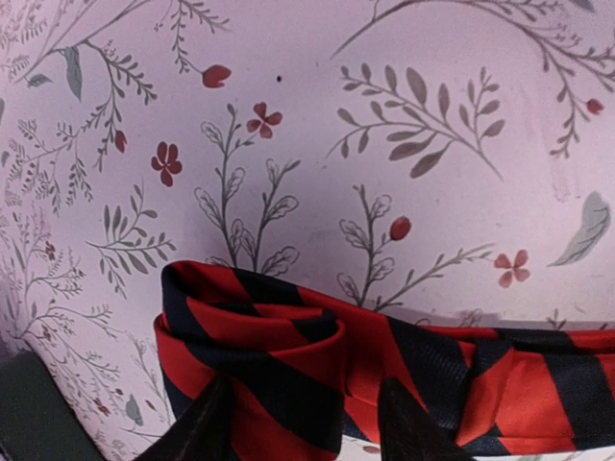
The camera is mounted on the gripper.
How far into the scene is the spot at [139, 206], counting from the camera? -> 5.1 inches
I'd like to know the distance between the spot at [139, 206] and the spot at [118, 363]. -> 4.2 inches
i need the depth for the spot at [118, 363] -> 6.5 inches
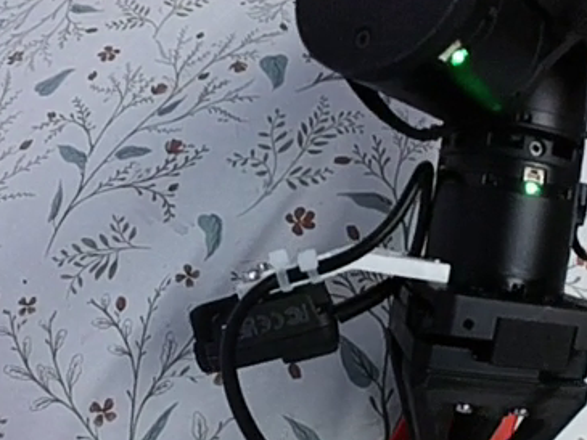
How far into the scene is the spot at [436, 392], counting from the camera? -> 6.6 inches
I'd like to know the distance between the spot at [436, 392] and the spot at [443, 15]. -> 4.6 inches
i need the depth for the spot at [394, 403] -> 9.8 inches
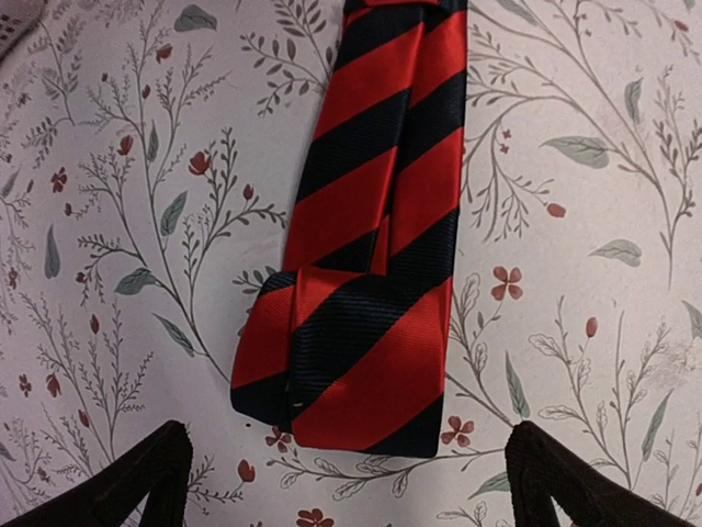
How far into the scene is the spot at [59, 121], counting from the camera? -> 7.2 inches
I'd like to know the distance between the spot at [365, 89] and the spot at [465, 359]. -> 4.4 inches
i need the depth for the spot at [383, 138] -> 5.3 inches
